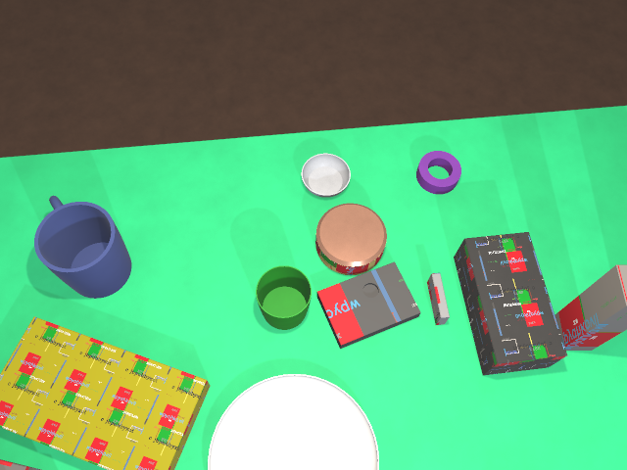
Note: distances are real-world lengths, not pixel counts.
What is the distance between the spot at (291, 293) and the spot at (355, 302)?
About 0.08m
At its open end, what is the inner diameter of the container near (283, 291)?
About 0.06m
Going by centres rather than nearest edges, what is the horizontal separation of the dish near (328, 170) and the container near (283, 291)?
About 0.18m
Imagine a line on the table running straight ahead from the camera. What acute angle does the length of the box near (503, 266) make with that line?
About 10°
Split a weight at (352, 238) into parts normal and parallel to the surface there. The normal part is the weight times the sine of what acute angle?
About 90°
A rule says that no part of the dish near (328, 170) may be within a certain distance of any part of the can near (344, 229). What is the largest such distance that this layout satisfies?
About 0.02m
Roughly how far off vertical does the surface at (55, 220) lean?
About 2°
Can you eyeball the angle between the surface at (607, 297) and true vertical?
About 0°
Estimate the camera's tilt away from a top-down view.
About 26°
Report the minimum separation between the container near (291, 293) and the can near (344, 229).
About 0.04m
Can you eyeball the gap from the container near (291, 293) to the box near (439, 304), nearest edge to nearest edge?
About 0.14m
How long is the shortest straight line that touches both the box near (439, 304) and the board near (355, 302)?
About 0.02m
